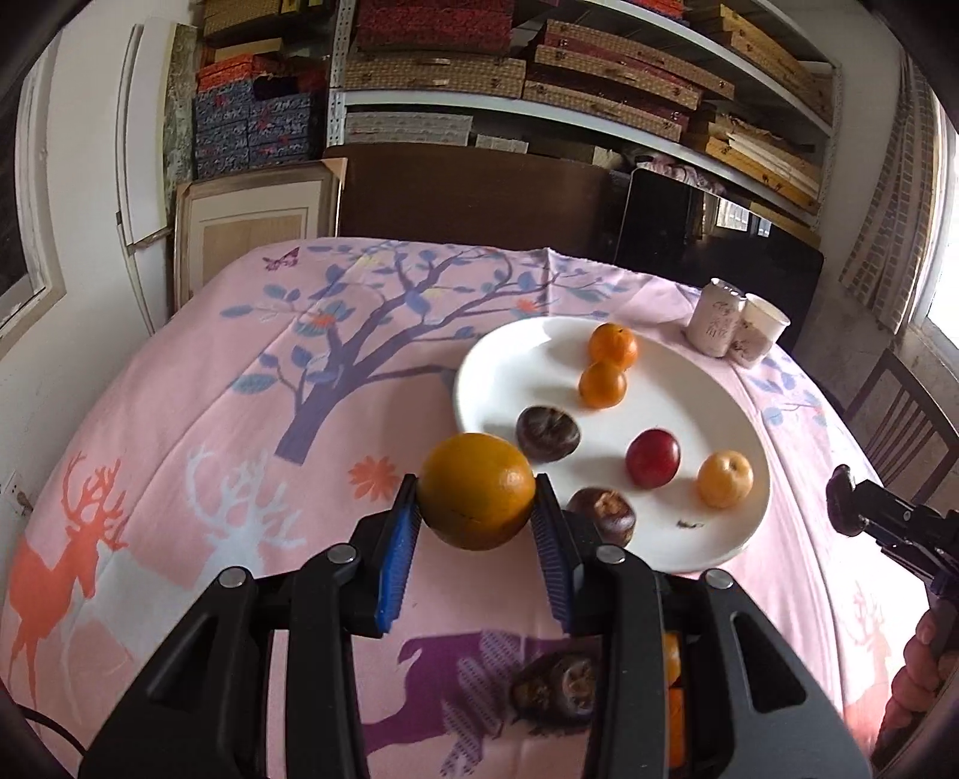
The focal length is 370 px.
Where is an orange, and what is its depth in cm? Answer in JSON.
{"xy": [474, 485], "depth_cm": 9.7}
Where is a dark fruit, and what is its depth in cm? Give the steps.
Location: (547, 434)
Endpoints: (516, 434), (580, 434)
Span in pixels = 580 - 516 = 64 px
True span ≈ 4.2 cm
Distance from the camera = focal length * true span / span in pixels = 370 * 4.2 / 64 = 24.3 cm
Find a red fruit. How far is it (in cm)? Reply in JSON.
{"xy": [654, 453], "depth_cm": 21.2}
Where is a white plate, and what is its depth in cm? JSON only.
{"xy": [527, 364], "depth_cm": 31.0}
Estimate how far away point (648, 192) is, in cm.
88.6
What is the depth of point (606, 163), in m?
0.984
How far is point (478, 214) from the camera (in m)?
1.016
